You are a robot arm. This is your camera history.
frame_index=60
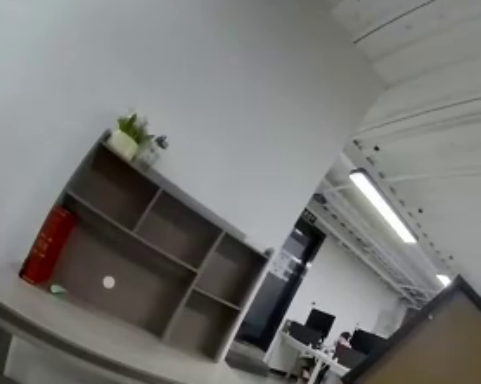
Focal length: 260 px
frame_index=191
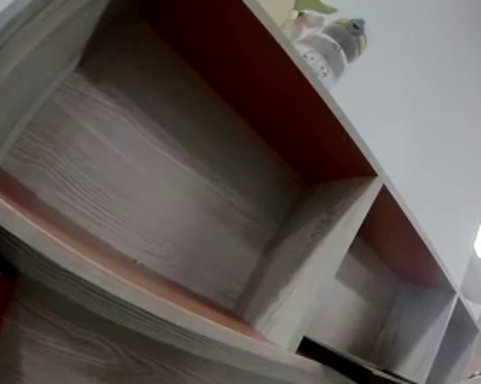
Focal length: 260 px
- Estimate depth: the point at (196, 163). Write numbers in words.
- Thirty-two centimetres
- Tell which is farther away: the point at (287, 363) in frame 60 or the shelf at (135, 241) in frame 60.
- The point at (287, 363) in frame 60
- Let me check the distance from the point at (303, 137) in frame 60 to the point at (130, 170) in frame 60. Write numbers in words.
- Ninety-one centimetres
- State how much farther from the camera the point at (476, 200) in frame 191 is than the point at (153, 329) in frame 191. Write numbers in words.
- Thirty-eight centimetres
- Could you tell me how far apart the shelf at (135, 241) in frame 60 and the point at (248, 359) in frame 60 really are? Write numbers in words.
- Two hundred eighty-nine centimetres
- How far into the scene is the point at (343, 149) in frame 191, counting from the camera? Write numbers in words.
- Twenty-seven centimetres
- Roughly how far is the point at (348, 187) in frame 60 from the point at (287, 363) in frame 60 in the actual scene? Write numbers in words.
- Two hundred eighty-eight centimetres
